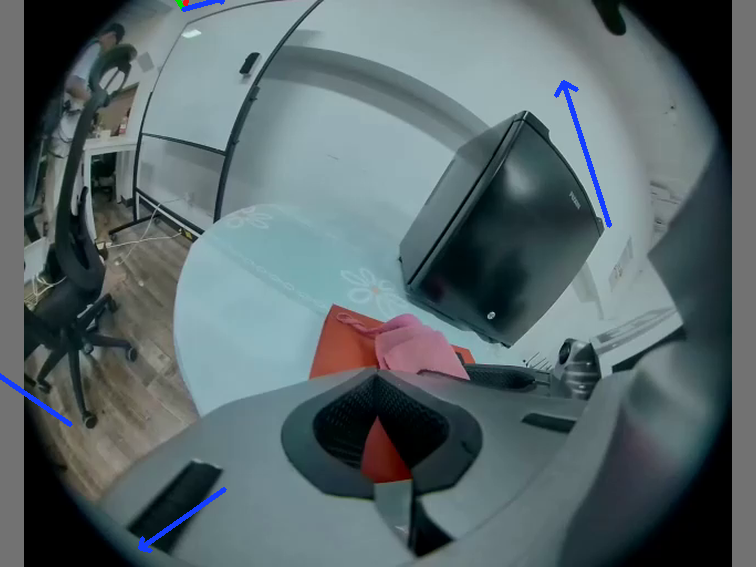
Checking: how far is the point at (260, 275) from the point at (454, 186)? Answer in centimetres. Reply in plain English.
roughly 44.9 cm
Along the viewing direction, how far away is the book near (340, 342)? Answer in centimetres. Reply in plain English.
Depth: 15.9 cm.
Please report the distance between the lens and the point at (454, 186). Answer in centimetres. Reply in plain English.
Around 35.6 cm.
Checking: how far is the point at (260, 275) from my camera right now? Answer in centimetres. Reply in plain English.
Roughly 21.3 cm.
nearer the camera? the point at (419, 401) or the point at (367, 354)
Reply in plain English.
The point at (419, 401).
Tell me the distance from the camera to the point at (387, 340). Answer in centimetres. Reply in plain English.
Depth: 15.2 cm.
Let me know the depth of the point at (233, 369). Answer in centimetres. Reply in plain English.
About 11.0 cm from the camera.
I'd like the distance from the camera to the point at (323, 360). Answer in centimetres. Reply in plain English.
It's about 13.6 cm away.
